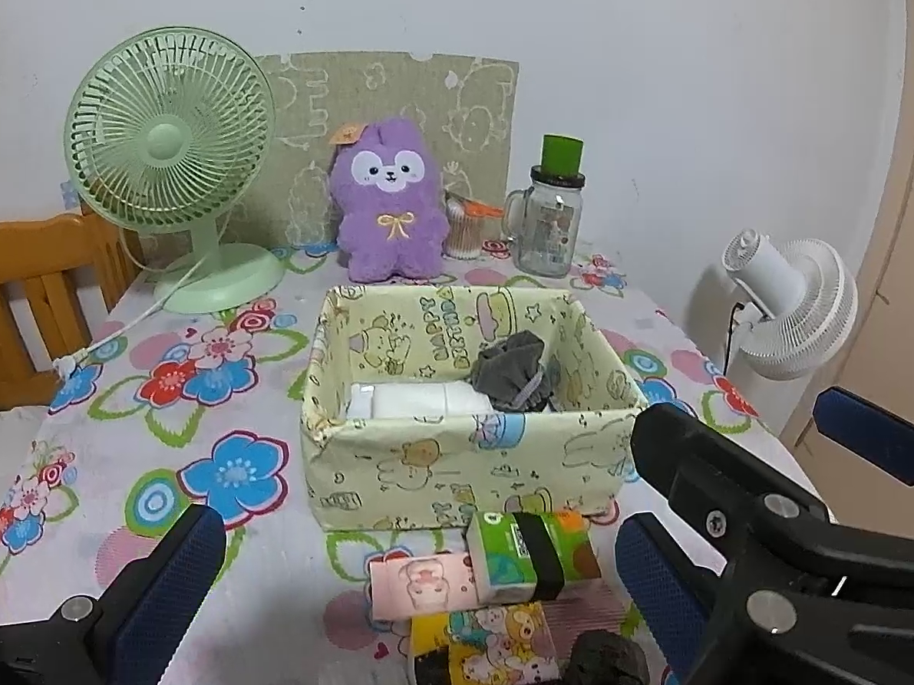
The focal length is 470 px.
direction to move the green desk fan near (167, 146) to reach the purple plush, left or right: right
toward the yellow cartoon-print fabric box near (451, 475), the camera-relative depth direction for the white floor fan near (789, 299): closer
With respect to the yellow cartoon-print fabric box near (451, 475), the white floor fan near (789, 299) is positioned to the right in the frame.
